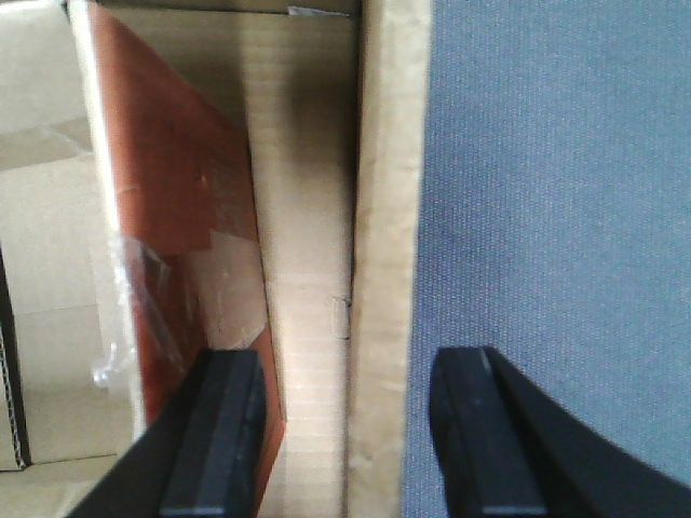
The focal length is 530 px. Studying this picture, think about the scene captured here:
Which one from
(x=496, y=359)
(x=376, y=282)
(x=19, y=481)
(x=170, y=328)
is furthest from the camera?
(x=19, y=481)

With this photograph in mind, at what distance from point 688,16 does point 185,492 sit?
0.298 m

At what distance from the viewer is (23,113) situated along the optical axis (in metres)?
0.154

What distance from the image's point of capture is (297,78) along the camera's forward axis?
248mm

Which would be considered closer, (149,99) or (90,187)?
(149,99)

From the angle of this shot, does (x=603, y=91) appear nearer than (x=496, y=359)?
No

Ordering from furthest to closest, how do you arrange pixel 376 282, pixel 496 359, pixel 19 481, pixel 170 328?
pixel 19 481 > pixel 170 328 > pixel 496 359 > pixel 376 282

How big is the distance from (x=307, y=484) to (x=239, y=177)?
15.4 centimetres

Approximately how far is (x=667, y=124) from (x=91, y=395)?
30.8cm

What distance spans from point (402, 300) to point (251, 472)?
40 millimetres

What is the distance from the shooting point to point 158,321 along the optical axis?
4.62 inches

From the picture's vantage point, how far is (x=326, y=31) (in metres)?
0.246

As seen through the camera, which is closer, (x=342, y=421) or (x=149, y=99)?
(x=149, y=99)

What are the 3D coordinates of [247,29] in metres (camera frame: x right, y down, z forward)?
(-0.045, -0.098, 0.248)

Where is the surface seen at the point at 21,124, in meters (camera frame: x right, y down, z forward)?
(-0.098, -0.036, 0.163)

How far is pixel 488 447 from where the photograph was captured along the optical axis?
7.9cm

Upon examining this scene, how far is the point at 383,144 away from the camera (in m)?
0.075

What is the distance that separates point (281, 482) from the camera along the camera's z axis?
0.866 feet

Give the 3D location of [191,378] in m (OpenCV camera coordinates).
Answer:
(-0.028, 0.025, 0.098)

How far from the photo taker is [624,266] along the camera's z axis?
10.55 inches

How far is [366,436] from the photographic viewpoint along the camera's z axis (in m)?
0.079

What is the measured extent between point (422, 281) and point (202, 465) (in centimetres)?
20.1

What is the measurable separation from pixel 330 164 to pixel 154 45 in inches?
3.88
